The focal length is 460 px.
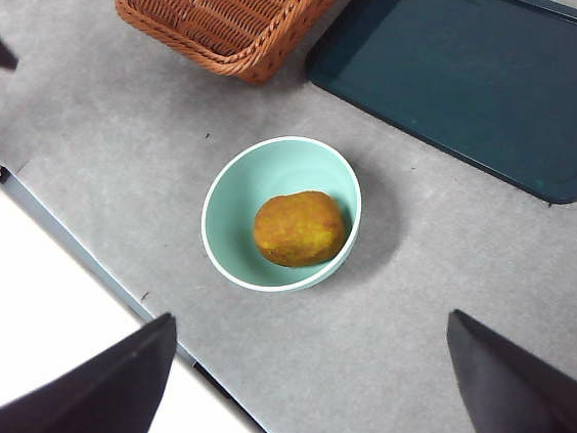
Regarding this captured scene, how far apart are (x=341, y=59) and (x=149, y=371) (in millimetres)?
379

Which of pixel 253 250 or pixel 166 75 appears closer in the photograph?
pixel 253 250

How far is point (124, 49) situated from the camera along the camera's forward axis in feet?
1.720

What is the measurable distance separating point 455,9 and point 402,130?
0.129 m

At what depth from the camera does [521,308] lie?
0.309 meters

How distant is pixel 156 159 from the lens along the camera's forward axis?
453 mm

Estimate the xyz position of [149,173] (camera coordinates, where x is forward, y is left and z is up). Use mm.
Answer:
(449, 132, 41)

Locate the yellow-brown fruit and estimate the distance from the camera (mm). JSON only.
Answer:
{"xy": [299, 228], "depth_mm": 330}

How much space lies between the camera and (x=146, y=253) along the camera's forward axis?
416mm

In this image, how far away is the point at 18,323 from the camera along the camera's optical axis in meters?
0.424

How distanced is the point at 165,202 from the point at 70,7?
1.063 ft

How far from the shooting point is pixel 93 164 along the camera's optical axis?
473mm

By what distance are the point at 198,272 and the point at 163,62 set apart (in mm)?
242

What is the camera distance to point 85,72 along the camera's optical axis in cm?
52.8

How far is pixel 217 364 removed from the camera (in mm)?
359

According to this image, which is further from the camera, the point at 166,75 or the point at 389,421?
the point at 166,75

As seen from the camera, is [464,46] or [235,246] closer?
[235,246]

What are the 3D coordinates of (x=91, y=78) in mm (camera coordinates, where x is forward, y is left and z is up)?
(522, 216, 152)

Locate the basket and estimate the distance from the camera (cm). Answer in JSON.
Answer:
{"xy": [223, 13], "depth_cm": 48.5}
